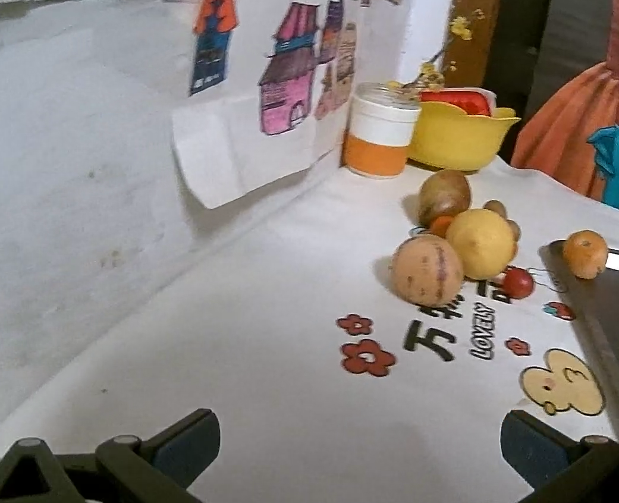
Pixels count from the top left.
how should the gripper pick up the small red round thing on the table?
close on it slowly with a light grip so it doesn't get squashed or roll away.
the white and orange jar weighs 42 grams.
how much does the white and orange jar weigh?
42 grams
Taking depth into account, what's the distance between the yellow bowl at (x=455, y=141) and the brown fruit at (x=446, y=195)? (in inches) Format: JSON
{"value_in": 7.4}
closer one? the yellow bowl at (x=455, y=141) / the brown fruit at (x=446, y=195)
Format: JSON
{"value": "brown fruit"}
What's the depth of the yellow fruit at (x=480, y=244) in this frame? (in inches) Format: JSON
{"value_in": 12.1}
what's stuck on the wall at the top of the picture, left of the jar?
colorful drawings of houses on paper
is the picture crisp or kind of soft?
it's kind of soft and a bit grainy, without much fine detail.
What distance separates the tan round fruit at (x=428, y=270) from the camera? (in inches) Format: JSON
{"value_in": 10.9}
